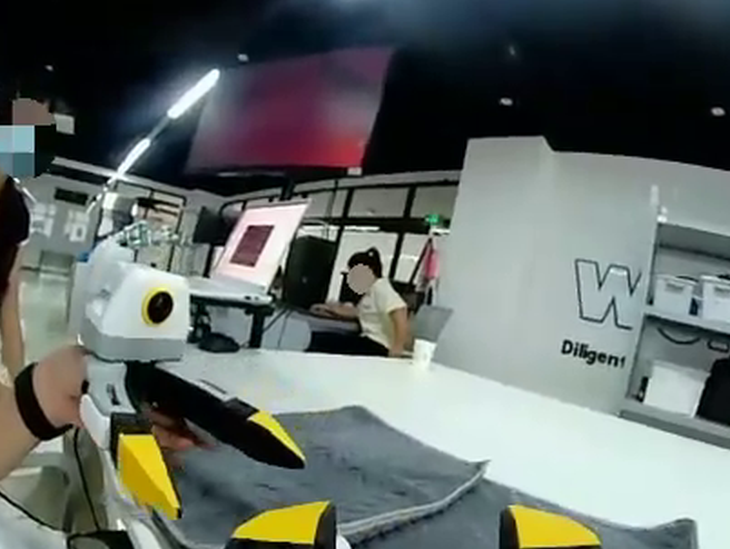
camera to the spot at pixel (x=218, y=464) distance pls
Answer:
281 mm.
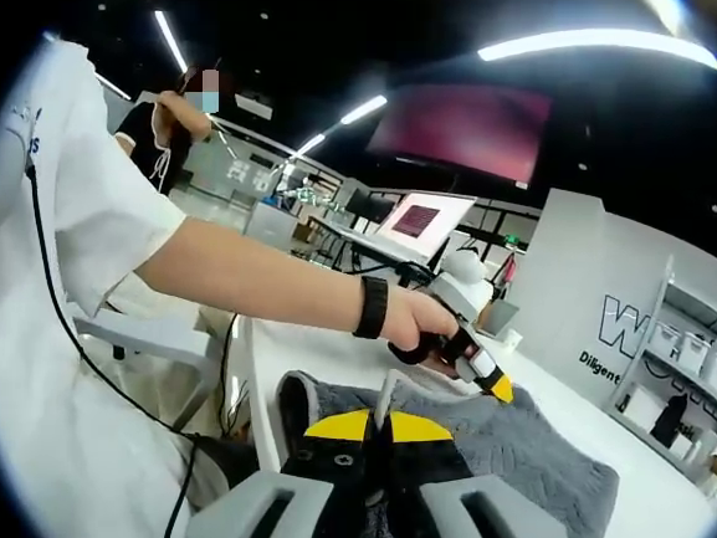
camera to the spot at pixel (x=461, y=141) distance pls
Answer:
653 mm.
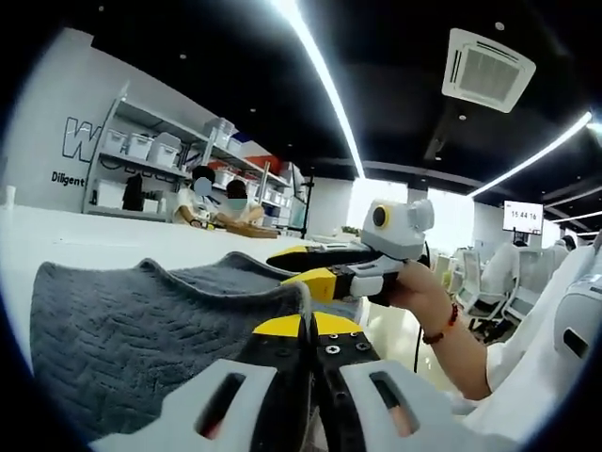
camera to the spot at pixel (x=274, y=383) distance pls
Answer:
49 mm.
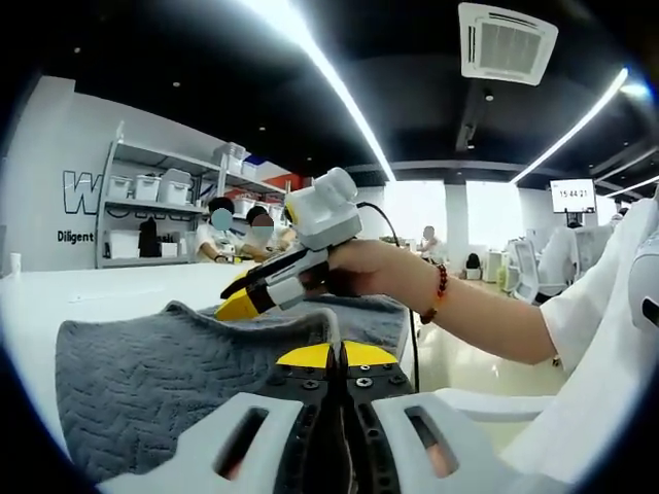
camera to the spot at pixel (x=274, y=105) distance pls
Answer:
2461 mm.
